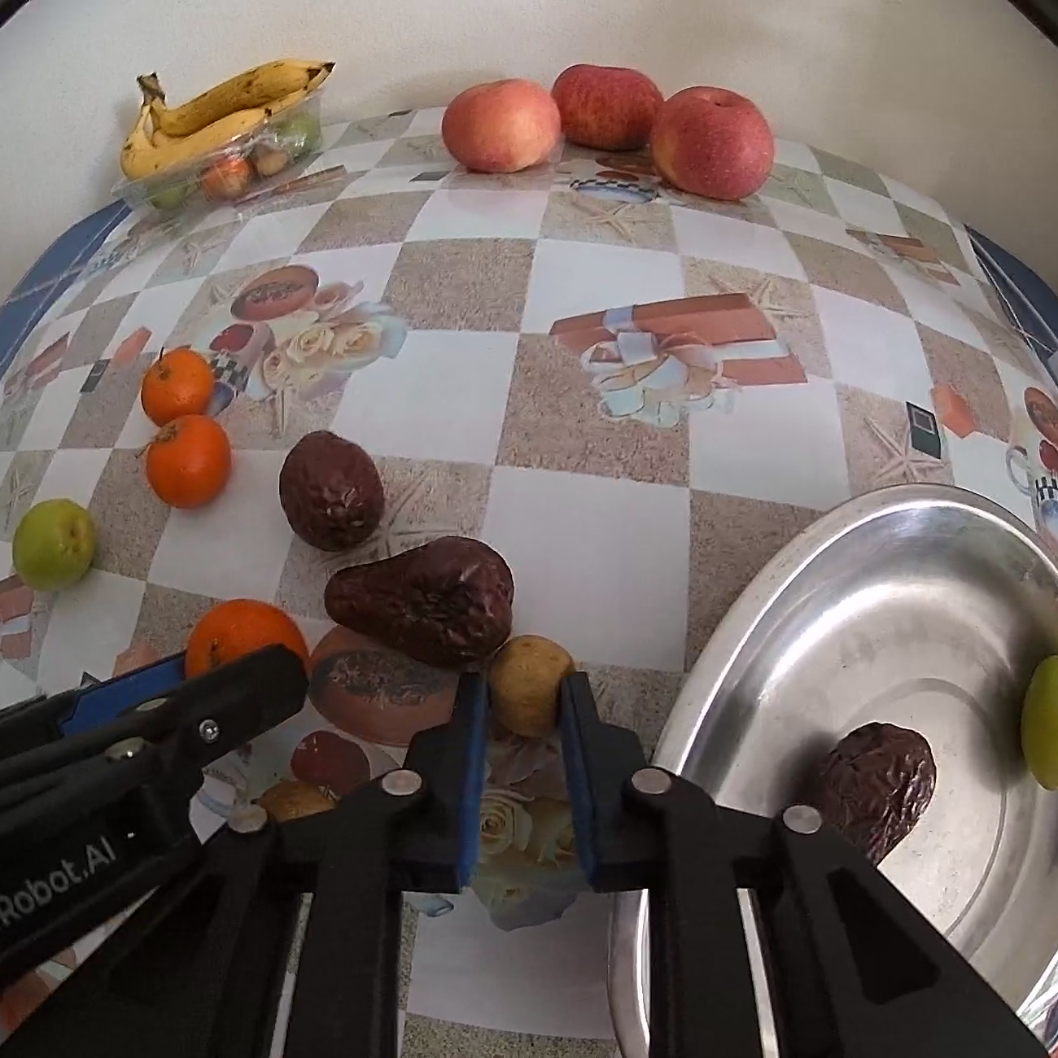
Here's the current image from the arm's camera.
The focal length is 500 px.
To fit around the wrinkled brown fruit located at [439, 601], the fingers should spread 3 cm.
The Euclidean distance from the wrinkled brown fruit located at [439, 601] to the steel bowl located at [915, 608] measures 16 cm.
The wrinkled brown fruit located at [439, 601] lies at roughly 12 cm from the camera.
